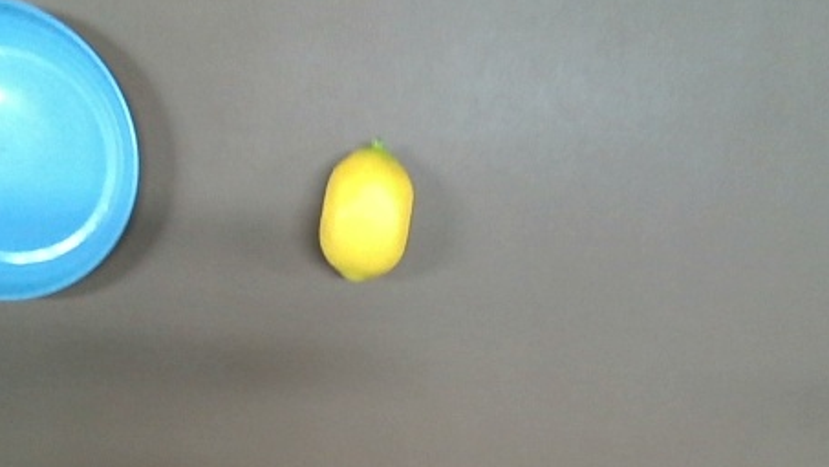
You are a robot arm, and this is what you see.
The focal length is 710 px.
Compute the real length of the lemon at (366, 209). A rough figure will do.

9cm

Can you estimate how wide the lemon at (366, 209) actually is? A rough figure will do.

6cm

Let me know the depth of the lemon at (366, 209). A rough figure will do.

44cm

